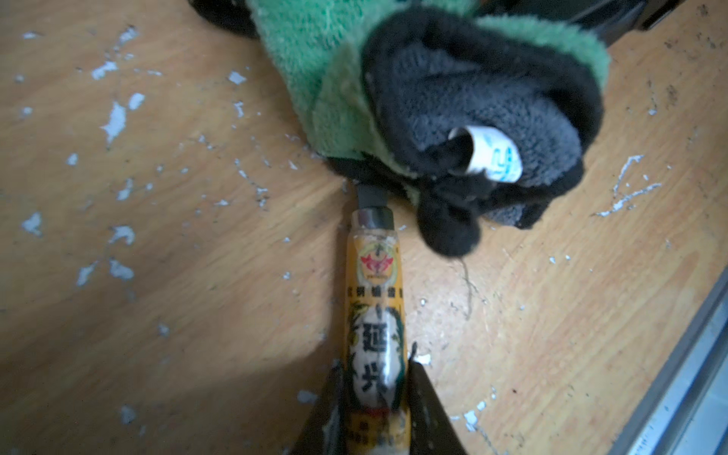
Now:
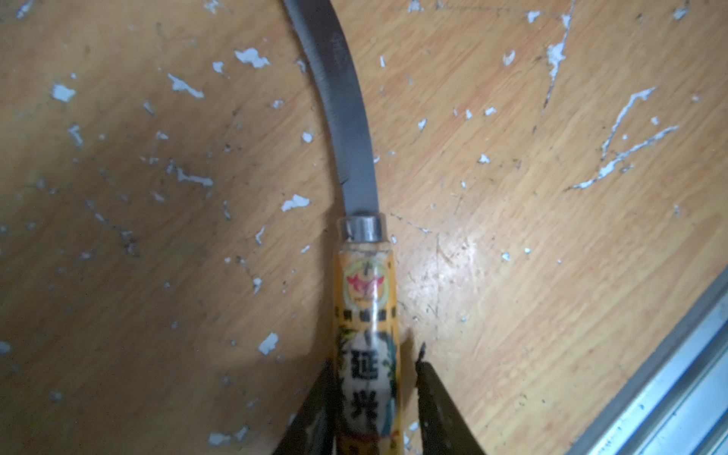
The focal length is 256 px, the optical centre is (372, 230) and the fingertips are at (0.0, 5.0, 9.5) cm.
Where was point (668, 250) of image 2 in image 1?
[667, 274]
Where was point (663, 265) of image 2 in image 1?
[665, 286]
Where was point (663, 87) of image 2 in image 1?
[648, 155]
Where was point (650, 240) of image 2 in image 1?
[653, 264]
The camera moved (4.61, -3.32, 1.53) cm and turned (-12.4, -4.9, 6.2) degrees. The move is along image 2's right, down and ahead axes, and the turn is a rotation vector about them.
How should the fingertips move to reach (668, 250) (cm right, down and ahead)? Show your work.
Match in image 1: (667, 274)
Lens distortion: small
Corrected for the turn = (667, 274) rotated by (12.4, 4.9, -6.2) degrees = (724, 183)
Shift in y = 183 - 250 = -67 px
Pixels from centre = 183 - 230 = -47 px
Depth = (focal length * move down - pixels from centre * move ahead) / shift = (256 * (-3.32) - (-47) * 1.53) / (-67) = (-849.92 - (-71.91)) / (-67) = -778.01 / (-67) = 11.6 cm
Right of the camera = (x - centre x) * depth / focal length = (668 - 372) * 11.6 / 256 = 13.4 cm
Down from the camera = (y - centre y) * depth / focal length = (250 - 230) * 11.6 / 256 = 0.9 cm
From the fingertips = (right, down, depth) - fingertips = (13.4, 0.9, 11.6) - (0.0, 5.0, 9.5) = (13.4, -4.1, 2.1) cm
If I closed now, would that point be between the fingertips? no
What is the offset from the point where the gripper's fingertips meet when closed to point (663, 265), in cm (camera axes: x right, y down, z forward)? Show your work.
Match in image 1: (665, 286)
Lens distortion: small
Corrected for the turn = (665, 286) rotated by (12.4, 4.9, -6.2) degrees = (719, 197)
Shift in y = 197 - 265 = -68 px
Pixels from centre = 197 - 230 = -33 px
Depth = (focal length * move down - pixels from centre * move ahead) / shift = (256 * (-3.32) - (-33) * 1.53) / (-68) = (-849.92 - (-50.49)) / (-68) = -799.43 / (-68) = 11.8 cm
Right of the camera = (x - centre x) * depth / focal length = (663 - 372) * 11.8 / 256 = 13.4 cm
Down from the camera = (y - centre y) * depth / focal length = (265 - 230) * 11.8 / 256 = 1.6 cm
From the fingertips = (right, down, depth) - fingertips = (13.4, 1.6, 11.8) - (0.0, 5.0, 9.5) = (13.4, -3.4, 2.3) cm
If I closed now, would that point be between the fingertips? no
